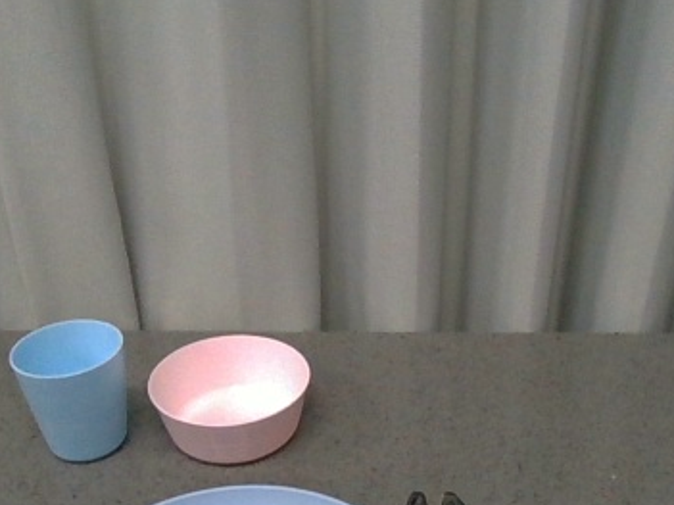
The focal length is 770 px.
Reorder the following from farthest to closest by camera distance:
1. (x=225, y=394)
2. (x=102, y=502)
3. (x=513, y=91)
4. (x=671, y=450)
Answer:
(x=513, y=91), (x=225, y=394), (x=671, y=450), (x=102, y=502)

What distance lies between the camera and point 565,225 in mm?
689

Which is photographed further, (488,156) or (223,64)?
(488,156)

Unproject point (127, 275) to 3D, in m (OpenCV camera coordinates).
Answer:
(-0.190, 0.022, 0.702)

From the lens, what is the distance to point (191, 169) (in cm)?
64.8

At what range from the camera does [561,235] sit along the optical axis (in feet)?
2.254

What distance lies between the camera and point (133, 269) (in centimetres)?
70.6

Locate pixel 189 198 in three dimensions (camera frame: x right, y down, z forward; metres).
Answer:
(-0.125, -0.044, 0.661)

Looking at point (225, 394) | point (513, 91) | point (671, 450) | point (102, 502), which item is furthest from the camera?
point (513, 91)

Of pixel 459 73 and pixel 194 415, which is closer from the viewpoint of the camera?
pixel 194 415

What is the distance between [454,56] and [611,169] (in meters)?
0.170

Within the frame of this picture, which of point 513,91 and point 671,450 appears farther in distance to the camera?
point 513,91

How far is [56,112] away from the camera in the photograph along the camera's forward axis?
2.028 feet

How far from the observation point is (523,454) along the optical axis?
539 mm

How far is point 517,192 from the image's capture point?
66.5 cm

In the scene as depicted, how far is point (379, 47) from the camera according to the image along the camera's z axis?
615mm

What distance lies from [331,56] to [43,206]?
0.269 meters

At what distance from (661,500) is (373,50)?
39.4 centimetres

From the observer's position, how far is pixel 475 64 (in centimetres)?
64.2

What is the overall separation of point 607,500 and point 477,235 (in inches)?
11.03

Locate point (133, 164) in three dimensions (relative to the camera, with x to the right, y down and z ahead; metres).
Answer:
(-0.171, -0.073, 0.660)

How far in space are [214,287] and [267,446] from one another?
0.675 ft

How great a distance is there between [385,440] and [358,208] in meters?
0.216
